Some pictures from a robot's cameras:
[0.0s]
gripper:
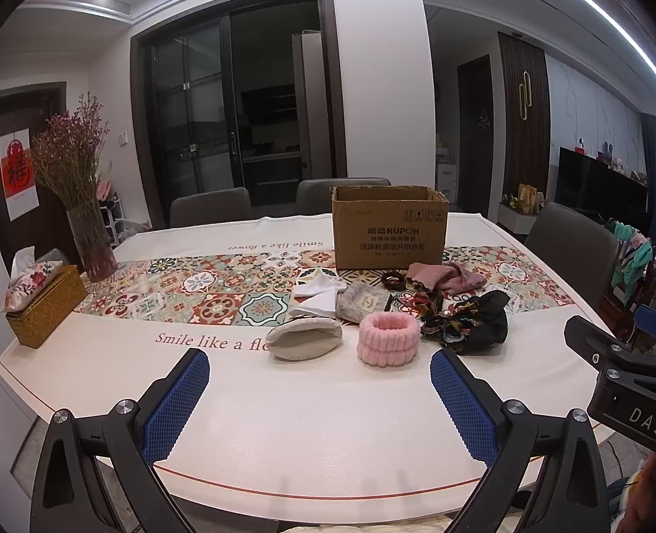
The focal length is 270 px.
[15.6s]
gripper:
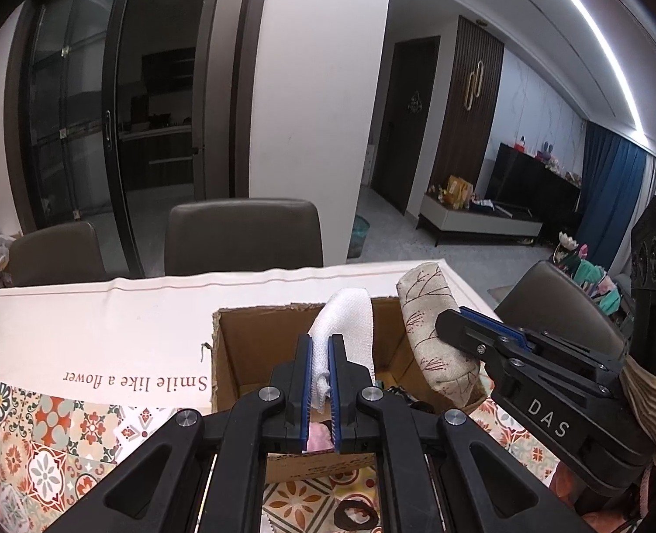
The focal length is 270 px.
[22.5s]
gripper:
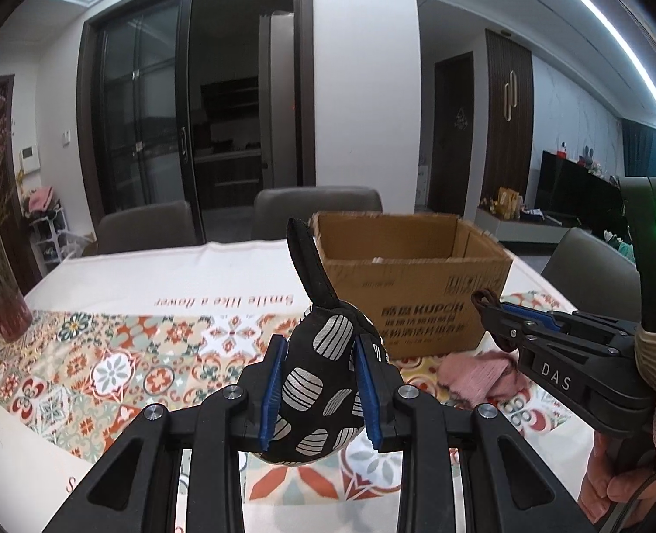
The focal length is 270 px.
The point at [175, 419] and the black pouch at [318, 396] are 5.8 cm apart.
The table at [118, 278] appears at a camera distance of 51.8 cm.
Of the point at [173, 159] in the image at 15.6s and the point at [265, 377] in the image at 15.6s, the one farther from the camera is the point at [173, 159] in the image at 15.6s.
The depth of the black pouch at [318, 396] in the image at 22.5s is 10.1 cm.
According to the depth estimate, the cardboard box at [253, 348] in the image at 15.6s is 28.5 cm from the camera.
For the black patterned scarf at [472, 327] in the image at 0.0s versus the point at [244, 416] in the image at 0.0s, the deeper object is the black patterned scarf at [472, 327] in the image at 0.0s.
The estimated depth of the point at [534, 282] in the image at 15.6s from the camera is 54.6 cm.
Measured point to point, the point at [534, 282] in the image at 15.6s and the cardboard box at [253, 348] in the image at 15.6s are 67.5 cm apart.
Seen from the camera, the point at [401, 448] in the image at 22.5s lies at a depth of 6.3 cm.
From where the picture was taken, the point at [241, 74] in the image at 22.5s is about 266.3 cm away.
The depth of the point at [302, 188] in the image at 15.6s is 134.8 cm.
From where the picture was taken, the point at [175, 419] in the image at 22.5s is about 6.2 cm away.
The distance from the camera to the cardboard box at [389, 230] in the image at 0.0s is 52.3 cm.
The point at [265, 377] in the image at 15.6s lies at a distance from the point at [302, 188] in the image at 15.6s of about 116.3 cm.
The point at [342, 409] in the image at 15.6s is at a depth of 7.2 cm.
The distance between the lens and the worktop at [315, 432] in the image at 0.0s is 25.8 cm.
